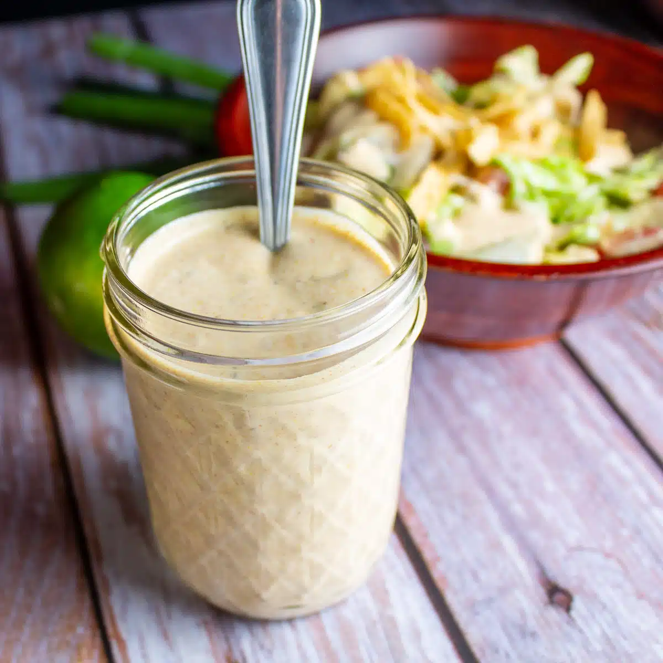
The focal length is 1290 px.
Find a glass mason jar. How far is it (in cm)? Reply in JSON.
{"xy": [268, 404], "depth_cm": 27.6}
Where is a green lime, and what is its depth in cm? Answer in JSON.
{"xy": [82, 256], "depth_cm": 37.2}
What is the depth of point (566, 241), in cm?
40.1
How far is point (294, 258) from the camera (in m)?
0.30
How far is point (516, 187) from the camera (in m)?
0.40
